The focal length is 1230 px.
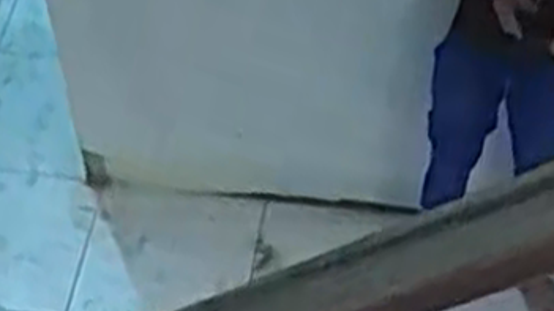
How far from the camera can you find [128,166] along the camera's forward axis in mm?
2961

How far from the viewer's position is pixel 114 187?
296.5cm

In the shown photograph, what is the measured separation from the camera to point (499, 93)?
2.302 m

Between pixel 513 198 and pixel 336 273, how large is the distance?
6.7 centimetres

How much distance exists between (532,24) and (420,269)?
1770mm

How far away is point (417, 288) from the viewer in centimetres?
36.6

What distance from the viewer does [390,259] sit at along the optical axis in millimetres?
374

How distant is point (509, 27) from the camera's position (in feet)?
6.986

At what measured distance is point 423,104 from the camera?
2449 mm

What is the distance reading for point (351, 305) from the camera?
0.378 m

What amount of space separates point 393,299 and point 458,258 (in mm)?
27

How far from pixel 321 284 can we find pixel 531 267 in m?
0.076

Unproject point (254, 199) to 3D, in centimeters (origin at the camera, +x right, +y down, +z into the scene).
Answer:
(-5.1, 10.2, 282.4)

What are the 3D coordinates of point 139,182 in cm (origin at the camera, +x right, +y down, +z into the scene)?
(-32.6, 6.4, 291.7)

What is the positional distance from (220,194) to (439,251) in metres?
2.486

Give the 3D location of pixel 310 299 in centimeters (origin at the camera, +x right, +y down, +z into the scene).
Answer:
(1.1, 4.6, 39.2)

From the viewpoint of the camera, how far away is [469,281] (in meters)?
0.357

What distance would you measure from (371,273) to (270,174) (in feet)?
7.897
